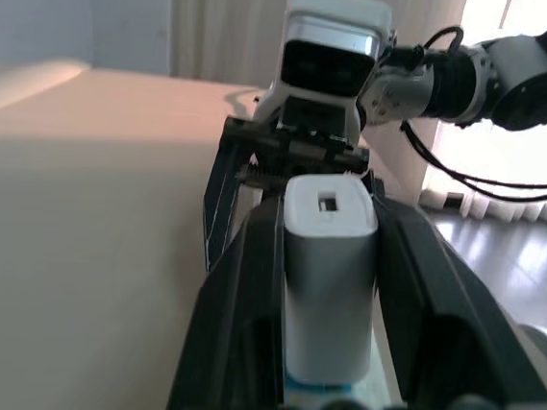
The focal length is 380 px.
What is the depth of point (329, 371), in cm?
9.8
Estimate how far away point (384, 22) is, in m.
0.163
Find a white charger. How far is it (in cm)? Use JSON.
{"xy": [329, 212], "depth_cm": 9.1}
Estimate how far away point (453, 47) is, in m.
0.303
